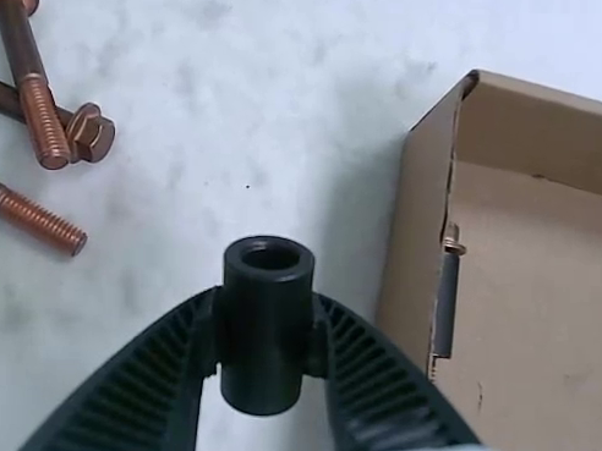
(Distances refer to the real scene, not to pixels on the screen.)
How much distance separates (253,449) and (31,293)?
88mm

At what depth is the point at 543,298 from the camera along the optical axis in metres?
0.211

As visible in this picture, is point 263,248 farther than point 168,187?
No

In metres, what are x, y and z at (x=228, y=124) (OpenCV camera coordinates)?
(-0.027, -0.038, 0.205)

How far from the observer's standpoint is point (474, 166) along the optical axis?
0.716ft

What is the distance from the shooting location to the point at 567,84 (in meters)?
0.238

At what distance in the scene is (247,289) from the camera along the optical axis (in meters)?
0.113

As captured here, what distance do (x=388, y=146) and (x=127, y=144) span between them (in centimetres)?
9.8

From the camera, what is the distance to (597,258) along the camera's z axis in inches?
8.61

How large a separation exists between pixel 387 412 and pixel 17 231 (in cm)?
14.3

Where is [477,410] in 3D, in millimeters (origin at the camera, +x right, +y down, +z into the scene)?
(62, 65, 196)

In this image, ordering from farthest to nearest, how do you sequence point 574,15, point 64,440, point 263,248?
point 574,15 > point 263,248 > point 64,440

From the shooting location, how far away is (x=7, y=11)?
7.27 inches

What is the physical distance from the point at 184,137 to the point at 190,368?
0.115 metres

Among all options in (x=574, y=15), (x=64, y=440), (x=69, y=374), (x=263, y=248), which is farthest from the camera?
(x=574, y=15)

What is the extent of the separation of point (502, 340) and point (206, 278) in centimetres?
11.0

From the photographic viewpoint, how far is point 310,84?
21.6 cm

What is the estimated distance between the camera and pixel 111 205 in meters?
0.190

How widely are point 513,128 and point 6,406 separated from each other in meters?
0.188

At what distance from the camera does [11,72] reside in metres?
0.194

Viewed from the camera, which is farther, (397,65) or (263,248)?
(397,65)

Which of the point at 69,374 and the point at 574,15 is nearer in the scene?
the point at 69,374

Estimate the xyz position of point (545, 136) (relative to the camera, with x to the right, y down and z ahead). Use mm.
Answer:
(85, -31, 194)
